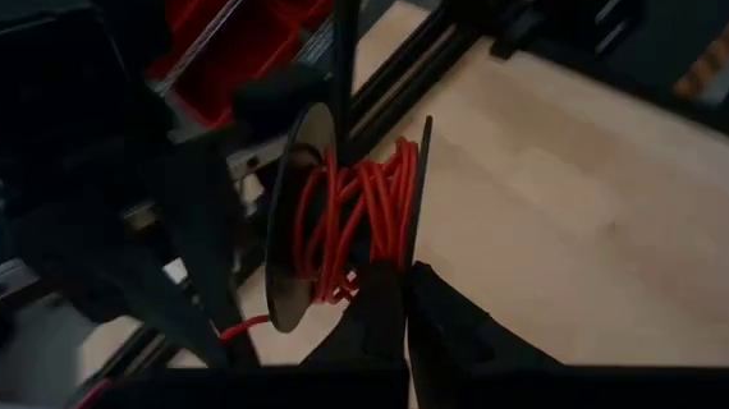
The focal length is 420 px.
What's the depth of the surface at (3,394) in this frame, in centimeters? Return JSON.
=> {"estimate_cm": 257.5}
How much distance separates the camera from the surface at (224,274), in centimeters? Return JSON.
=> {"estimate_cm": 13.5}
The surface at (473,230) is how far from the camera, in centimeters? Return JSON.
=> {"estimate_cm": 36.8}
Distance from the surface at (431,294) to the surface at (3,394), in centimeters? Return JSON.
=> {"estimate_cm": 356.3}
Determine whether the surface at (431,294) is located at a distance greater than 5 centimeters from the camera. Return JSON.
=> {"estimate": true}
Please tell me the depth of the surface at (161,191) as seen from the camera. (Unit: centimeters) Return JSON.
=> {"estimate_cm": 14.8}
